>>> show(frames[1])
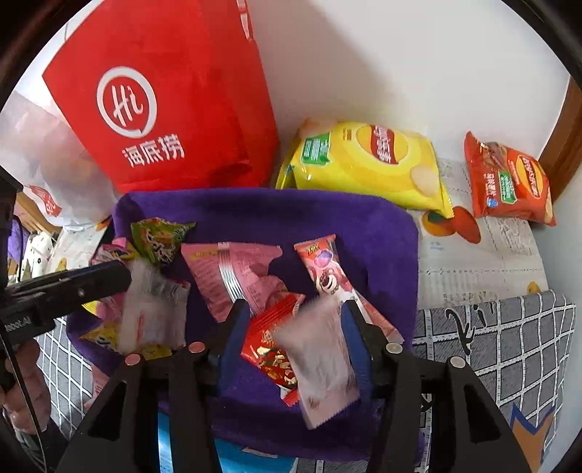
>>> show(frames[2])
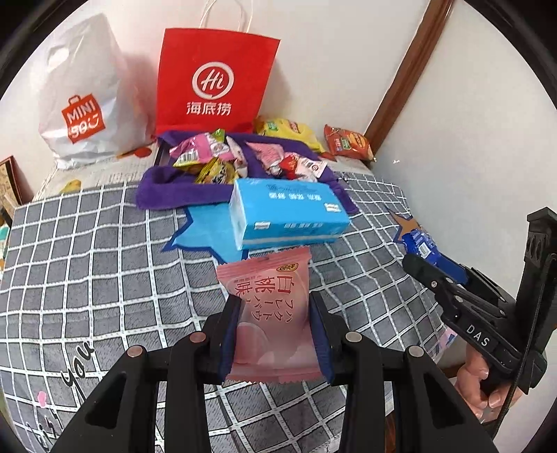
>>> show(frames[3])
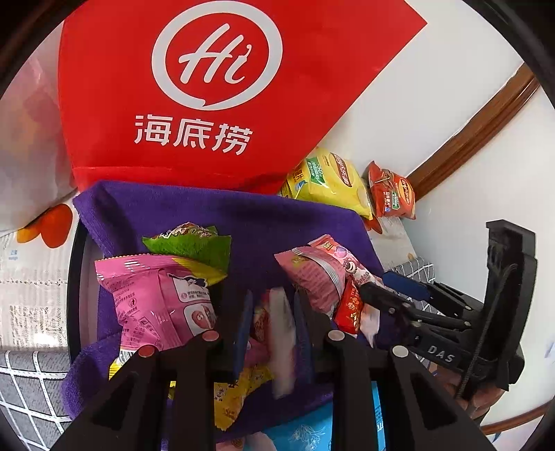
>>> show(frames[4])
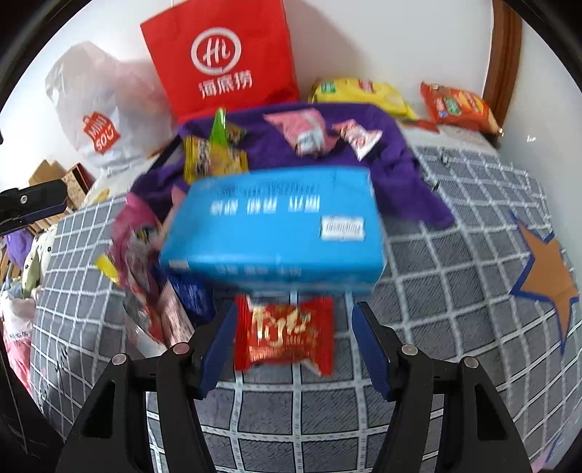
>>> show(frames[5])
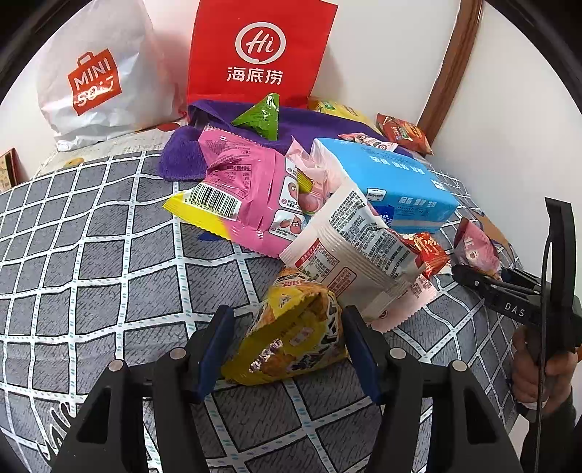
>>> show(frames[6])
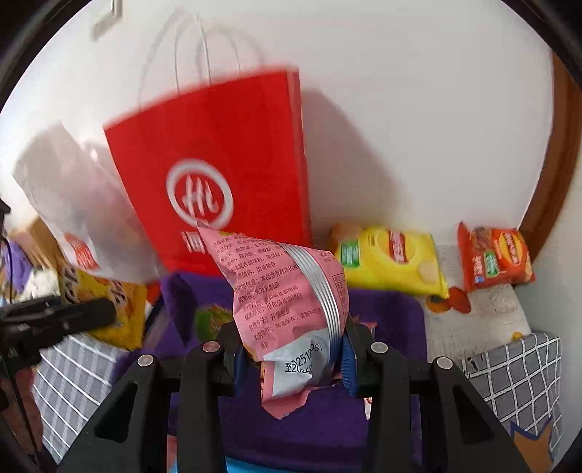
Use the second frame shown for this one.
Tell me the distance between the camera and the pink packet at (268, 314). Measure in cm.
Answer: About 10 centimeters.
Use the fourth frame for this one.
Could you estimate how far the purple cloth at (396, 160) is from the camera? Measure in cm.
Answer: About 20 centimeters.
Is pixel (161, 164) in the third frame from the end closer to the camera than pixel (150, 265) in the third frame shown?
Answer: No.
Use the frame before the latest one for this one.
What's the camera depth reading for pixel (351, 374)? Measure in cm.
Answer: About 11 centimeters.
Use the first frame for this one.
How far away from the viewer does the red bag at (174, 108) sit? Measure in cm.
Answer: About 14 centimeters.
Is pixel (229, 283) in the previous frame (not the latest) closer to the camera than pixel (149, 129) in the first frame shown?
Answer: Yes.
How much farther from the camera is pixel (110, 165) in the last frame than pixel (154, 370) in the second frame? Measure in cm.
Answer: 21 centimeters.
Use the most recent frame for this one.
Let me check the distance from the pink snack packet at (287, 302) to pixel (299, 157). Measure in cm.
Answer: About 14 centimeters.
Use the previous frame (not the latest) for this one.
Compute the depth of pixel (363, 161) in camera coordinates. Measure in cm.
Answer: About 17 centimeters.
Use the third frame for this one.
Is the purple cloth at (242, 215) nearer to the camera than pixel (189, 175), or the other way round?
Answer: Pixel (189, 175).
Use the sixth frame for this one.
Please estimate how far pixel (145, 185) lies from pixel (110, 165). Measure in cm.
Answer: About 16 centimeters.
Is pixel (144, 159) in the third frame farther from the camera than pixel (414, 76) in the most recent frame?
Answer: No.
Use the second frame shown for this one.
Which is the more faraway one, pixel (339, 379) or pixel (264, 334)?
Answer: Pixel (264, 334).
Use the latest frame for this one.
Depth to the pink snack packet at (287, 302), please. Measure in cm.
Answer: About 9 centimeters.
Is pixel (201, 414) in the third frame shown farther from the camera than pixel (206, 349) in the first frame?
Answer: No.
